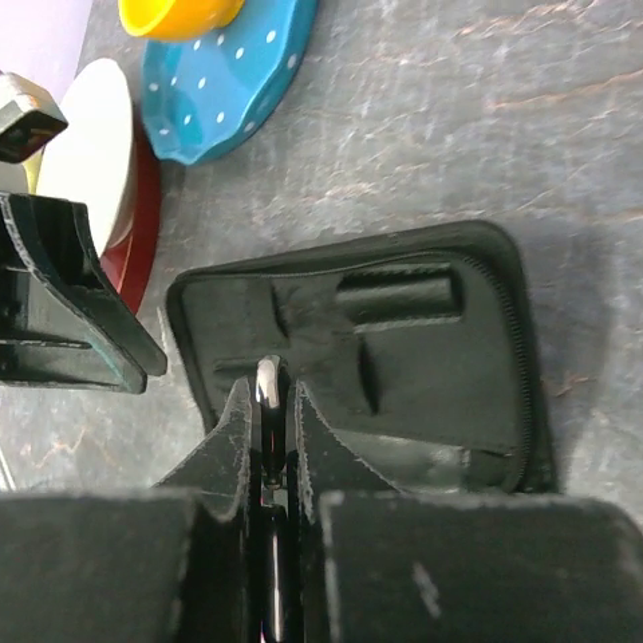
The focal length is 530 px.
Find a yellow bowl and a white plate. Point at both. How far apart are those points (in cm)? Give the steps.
Yellow bowl: pixel (146, 19), depth ≈ 35.8 cm
White plate: pixel (87, 168), depth ≈ 49.7 cm
Difference in the image plane ≈ 11.1 cm
Depth difference = 49.7 − 35.8 = 13.9 cm
Distance = √(difference in the image plane² + depth difference²) = √(11.1² + 13.9²) = 17.8 cm
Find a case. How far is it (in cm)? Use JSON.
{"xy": [402, 328], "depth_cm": 24.3}
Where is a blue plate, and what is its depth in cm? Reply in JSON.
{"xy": [212, 87], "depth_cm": 38.6}
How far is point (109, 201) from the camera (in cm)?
41.9
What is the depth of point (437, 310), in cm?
22.9
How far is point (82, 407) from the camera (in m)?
0.527
